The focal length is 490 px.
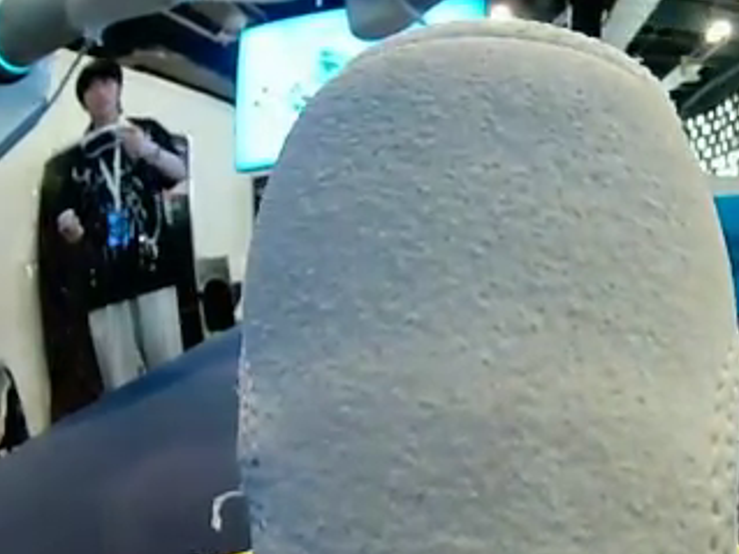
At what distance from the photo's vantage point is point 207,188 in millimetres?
3798

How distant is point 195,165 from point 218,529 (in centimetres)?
391.1

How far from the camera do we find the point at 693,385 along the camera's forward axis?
0.139ft

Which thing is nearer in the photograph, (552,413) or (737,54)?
(552,413)

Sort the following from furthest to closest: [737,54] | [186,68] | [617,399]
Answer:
1. [737,54]
2. [186,68]
3. [617,399]

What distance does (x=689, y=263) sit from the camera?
4.6 cm

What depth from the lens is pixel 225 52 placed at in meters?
4.20

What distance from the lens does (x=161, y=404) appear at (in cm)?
35.6

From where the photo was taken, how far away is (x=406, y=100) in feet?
0.19

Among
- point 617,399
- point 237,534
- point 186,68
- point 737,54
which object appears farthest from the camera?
point 737,54

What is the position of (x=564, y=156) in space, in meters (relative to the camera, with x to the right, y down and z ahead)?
(0.021, -0.014, 0.050)

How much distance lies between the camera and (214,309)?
343.4 centimetres

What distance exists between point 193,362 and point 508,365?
0.49 metres

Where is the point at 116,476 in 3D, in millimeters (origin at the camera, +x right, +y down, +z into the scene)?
(-150, 100, 234)

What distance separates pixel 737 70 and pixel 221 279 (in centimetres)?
679.2

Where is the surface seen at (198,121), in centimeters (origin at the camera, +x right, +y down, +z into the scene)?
(-151.1, -132.4, 384.8)

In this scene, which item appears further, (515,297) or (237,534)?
(237,534)

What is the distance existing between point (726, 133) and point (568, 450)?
7.43 metres

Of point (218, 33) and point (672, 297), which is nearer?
point (672, 297)

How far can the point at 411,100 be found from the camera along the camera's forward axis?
57mm

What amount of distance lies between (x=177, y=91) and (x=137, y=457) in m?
4.05

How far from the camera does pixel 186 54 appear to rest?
3.83 m

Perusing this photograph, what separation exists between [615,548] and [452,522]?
17 mm
